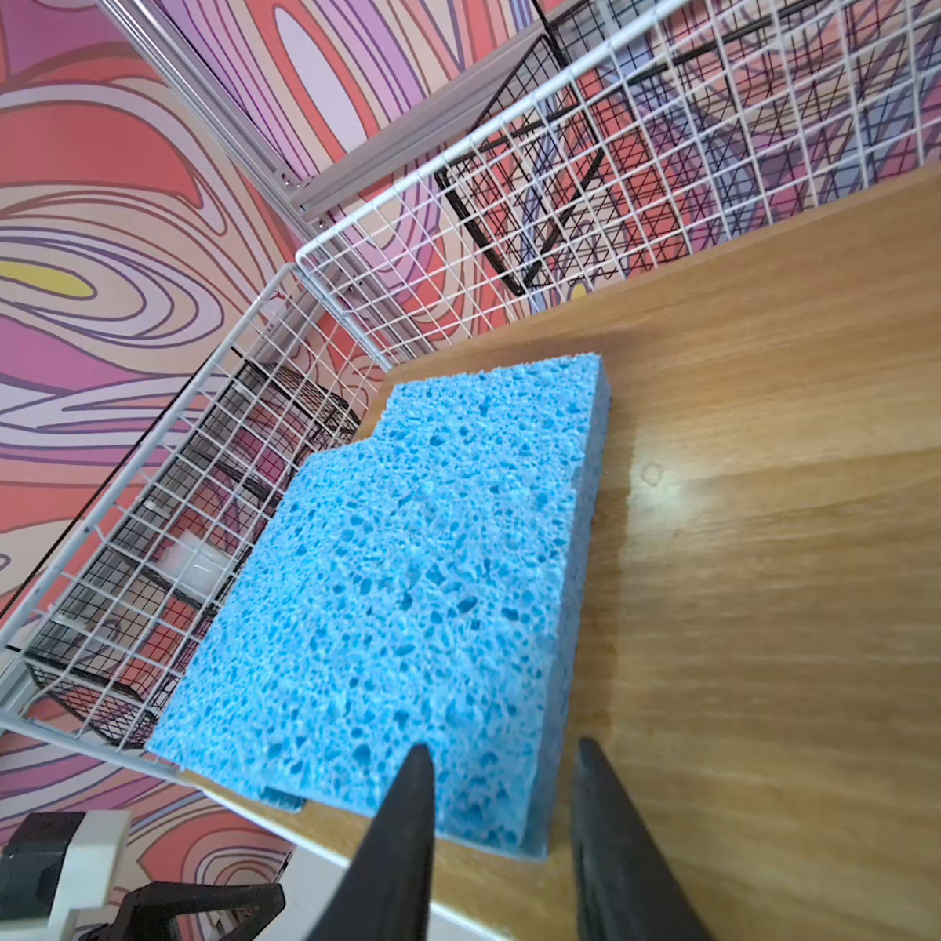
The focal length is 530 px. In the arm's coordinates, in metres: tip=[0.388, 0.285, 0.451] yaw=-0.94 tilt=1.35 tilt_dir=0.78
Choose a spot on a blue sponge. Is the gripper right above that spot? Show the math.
Blue sponge: at (395, 625)
Where the gripper would land: (513, 784)
Gap right in the image ~ -0.032 m
Gap up in the image ~ 0.041 m
Image right, in the arm's axes = (cos(yaw), sin(yaw)) = (cos(-0.94), sin(-0.94)) = (0.590, -0.808)
Image up, in the arm's axes = (-sin(yaw), cos(yaw)) = (0.808, 0.590)
Move = gap right * image right + gap up * image up = -0.032 * (0.590, -0.808) + 0.041 * (0.808, 0.590) = (0.014, 0.050) m
Target = tip + move = (0.388, 0.285) + (0.014, 0.050) = (0.402, 0.335) m
Distance to move = sqrt(0.014**2 + 0.050**2) = 0.052 m
Lined up (within 0.02 m)? 0.052 >= 0.02, so no
